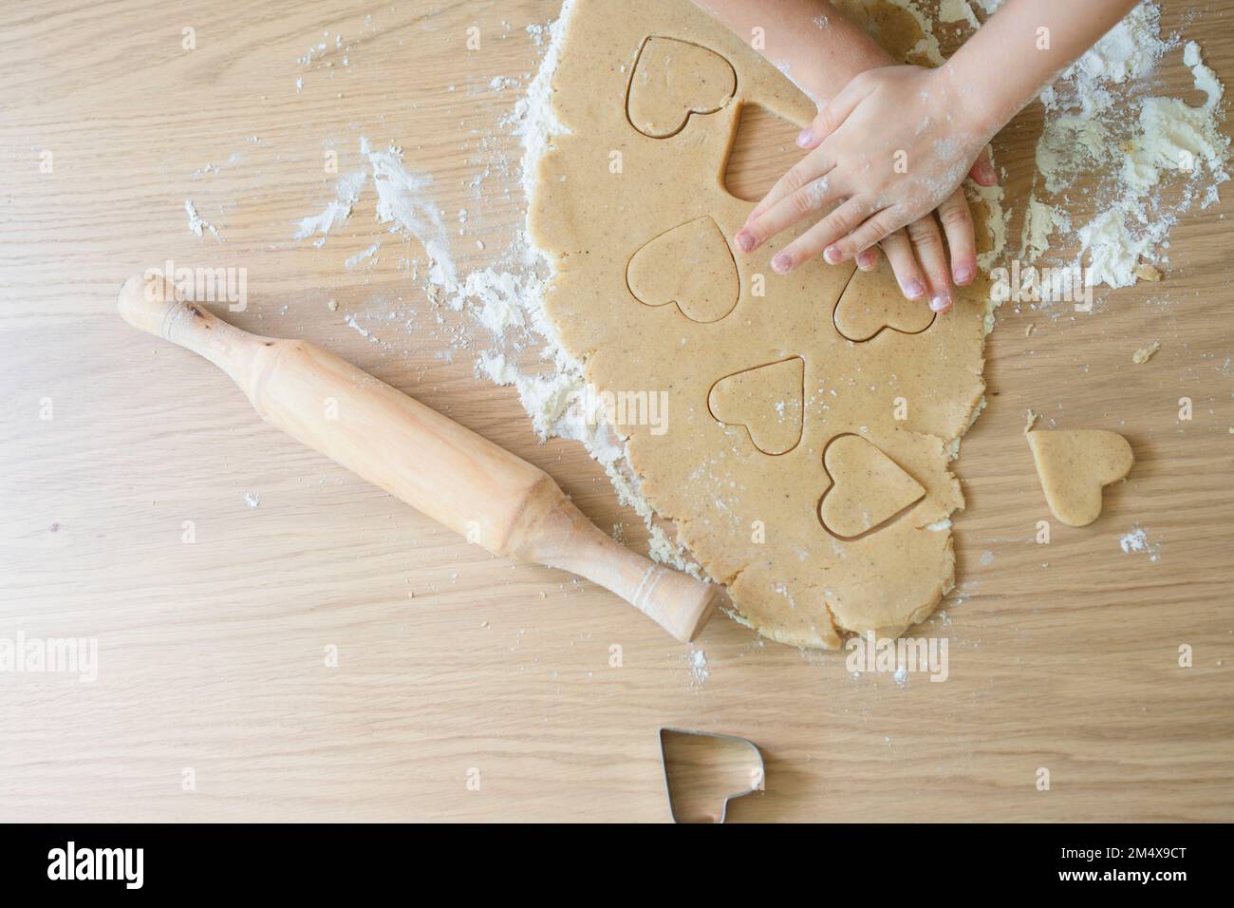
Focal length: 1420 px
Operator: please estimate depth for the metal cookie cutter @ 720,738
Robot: Depth: 774 millimetres.
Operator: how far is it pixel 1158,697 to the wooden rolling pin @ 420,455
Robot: About 418 millimetres, straight-line.
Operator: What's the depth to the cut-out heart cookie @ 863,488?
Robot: 770 millimetres, roughly.
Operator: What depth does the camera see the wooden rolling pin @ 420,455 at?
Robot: About 761 millimetres.
